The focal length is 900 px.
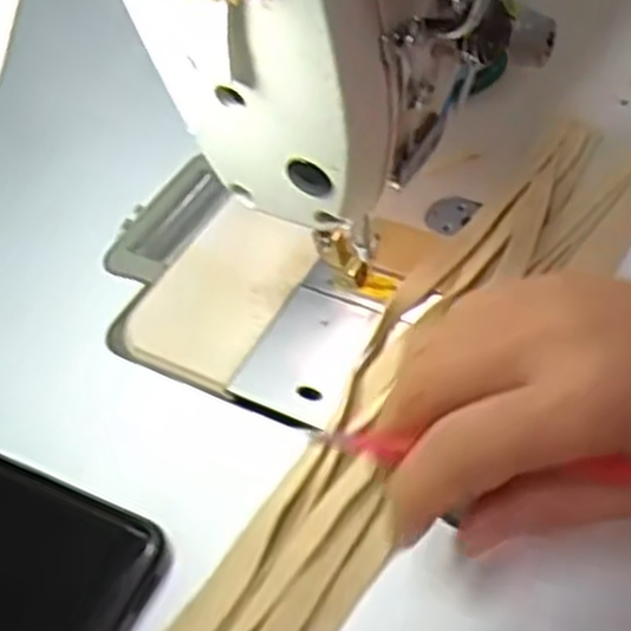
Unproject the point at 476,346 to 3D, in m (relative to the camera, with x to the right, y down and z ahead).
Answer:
(0.046, 0.009, 0.260)

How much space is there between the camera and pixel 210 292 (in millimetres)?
401

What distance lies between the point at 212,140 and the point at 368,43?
3.12 inches

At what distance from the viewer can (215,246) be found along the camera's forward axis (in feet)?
1.36

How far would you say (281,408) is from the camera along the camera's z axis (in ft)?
1.18

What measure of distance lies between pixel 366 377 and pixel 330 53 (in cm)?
14.8

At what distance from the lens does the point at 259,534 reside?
32.8 cm

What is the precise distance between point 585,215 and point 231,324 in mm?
155

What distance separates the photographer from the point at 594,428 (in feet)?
0.80

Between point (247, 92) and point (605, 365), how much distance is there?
0.13 metres

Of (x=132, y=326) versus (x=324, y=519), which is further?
(x=132, y=326)

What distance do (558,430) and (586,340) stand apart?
2.6 centimetres

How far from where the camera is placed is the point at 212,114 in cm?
29.3

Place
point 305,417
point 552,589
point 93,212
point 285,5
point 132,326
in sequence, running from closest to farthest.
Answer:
point 285,5, point 552,589, point 305,417, point 132,326, point 93,212

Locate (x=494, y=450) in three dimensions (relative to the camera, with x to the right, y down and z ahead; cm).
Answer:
(4.8, 3.6, 24.7)

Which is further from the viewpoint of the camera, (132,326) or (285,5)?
(132,326)

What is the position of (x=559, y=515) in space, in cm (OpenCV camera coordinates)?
(7.1, 5.8, 26.7)

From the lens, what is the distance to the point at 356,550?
12.16 inches

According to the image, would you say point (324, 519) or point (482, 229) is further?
point (482, 229)

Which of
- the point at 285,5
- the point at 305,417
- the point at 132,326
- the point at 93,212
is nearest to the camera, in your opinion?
the point at 285,5

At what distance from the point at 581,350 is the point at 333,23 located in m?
0.11

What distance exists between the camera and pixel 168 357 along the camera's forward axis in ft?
1.26

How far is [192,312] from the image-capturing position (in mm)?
396
